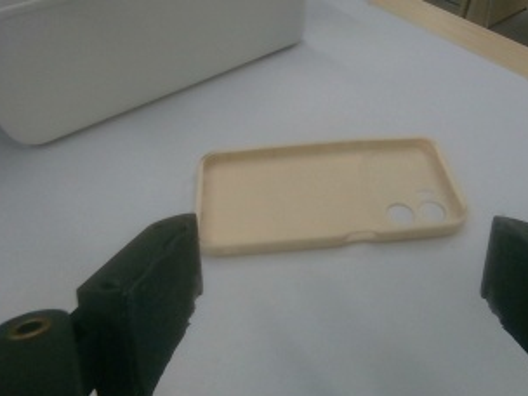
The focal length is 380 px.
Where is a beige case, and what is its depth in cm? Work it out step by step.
Pixel: (316, 195)
Opposite edges: (196, 206), (454, 182)
Apparent size = sqrt((454 - 196)^2 + (206 - 182)^2) = 259 px
True size ≈ 17.0 cm
Distance from the camera = focal length * true size / apparent size = 380 * 17.0 / 259 = 24.9 cm
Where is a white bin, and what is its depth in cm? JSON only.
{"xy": [59, 63], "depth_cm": 24.7}
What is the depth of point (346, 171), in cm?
26.3
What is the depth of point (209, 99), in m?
0.313
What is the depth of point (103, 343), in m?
0.066
